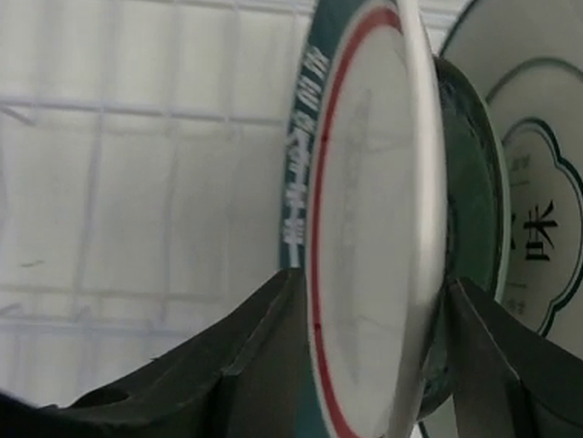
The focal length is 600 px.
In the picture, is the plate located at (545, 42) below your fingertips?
No.
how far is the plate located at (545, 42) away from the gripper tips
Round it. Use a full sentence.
The plate located at (545, 42) is located 11 centimetres from the end effector's fingertips.
